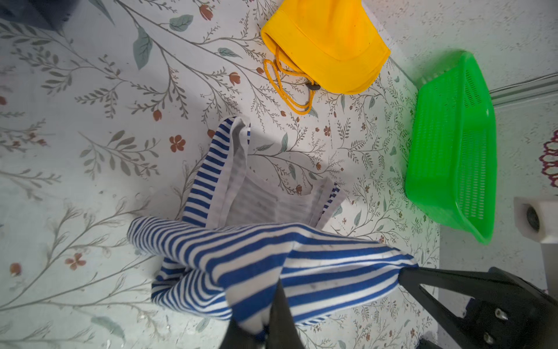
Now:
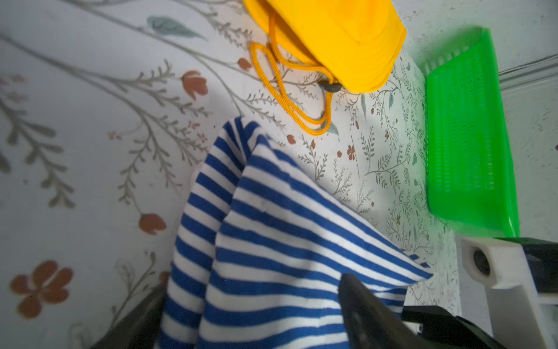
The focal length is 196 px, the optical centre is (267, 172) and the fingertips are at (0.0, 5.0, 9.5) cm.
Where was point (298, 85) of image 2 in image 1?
[291, 84]
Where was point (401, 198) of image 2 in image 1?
[373, 175]
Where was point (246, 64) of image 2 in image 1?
[261, 70]
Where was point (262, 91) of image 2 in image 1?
[268, 85]
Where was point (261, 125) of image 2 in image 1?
[266, 103]
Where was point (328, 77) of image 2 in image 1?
[310, 81]
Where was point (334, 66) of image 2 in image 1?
[314, 74]
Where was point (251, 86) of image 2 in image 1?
[262, 82]
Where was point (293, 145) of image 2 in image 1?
[284, 117]
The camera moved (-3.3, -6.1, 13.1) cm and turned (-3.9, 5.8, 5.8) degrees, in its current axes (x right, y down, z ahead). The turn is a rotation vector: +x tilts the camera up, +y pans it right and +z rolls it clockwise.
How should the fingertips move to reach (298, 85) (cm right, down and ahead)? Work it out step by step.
In image 1: (291, 84)
Lens distortion: small
Without the rotation = (291, 84) rotated by (3.9, -5.8, -5.8) degrees = (262, 67)
Parallax in x = 262 - 298 = -36 px
Pixels from centre = 262 - 267 = -5 px
Depth = (focal length · move right - pixels from centre · move ahead) / parallax = (196 · (-3.3) - (-5) · 13.1) / (-36) = (-646.8 - (-65.5)) / (-36) = -581.3 / (-36) = 16.1 cm
Right of the camera ≈ 2.6 cm
Down from the camera ≈ -6.8 cm
From the fingertips = (right, down, depth) - fingertips = (2.6, -6.8, 16.1) - (0.0, 5.0, 9.5) = (2.6, -11.8, 6.6) cm
Between the fingers? no
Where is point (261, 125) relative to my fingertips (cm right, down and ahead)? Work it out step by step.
In image 1: (266, 103)
Lens distortion: small, but non-square pixels can throw off triangulation
Depth by eye ≈ 12.8 cm
Right of the camera ≈ -0.4 cm
Down from the camera ≈ -2.9 cm
From the fingertips = (right, down, depth) - fingertips = (-0.4, -2.9, 12.8) - (0.0, 5.0, 9.5) = (-0.4, -7.9, 3.3) cm
Between the fingers? no
